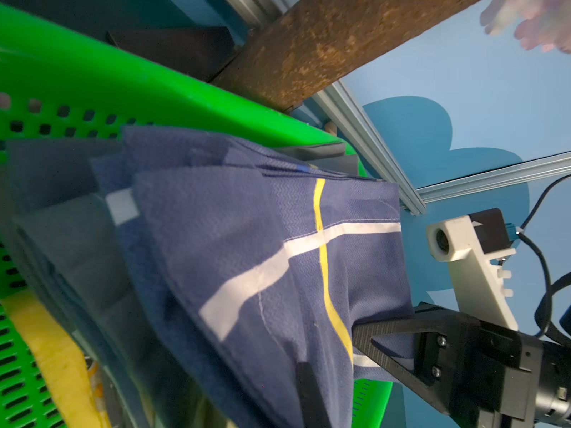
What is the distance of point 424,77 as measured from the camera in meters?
0.36

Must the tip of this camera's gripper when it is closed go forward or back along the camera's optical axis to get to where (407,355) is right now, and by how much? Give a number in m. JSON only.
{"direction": "forward", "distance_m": 0.074}

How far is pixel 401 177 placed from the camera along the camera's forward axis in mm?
517

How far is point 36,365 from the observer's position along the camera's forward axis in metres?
0.13

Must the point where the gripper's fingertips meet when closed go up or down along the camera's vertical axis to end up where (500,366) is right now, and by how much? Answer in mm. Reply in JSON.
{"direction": "down", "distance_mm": 35}

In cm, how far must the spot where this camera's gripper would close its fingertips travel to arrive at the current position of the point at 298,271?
3.8

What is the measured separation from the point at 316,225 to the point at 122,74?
0.369ft

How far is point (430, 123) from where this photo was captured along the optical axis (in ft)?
1.48

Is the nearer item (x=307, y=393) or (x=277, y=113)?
(x=307, y=393)

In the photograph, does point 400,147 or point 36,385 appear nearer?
point 36,385

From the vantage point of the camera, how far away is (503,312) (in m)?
0.16

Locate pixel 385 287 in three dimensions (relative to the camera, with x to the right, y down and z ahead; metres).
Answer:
(0.077, 0.053, 0.178)

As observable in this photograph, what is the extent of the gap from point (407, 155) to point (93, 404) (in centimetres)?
61.4

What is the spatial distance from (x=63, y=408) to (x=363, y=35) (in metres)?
0.26

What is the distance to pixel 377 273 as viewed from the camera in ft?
0.59

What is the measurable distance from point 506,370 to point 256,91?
245 millimetres

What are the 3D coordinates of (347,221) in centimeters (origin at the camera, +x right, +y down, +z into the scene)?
(4.5, 0.5, 16.9)

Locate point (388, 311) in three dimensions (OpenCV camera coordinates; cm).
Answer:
(7.8, 6.9, 17.6)

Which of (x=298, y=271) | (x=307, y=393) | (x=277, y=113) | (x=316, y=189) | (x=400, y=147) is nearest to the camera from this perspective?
(x=307, y=393)

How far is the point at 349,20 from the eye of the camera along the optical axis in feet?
0.46

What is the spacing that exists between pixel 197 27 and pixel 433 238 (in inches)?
11.18

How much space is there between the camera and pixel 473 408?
0.14m

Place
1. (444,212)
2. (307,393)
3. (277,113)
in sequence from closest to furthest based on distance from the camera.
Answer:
1. (307,393)
2. (277,113)
3. (444,212)

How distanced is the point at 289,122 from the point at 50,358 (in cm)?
19.3

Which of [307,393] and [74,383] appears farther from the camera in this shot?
[74,383]

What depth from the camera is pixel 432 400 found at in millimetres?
154

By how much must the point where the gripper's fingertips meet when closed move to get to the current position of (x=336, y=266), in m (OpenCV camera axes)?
(0.028, -0.022, 0.054)
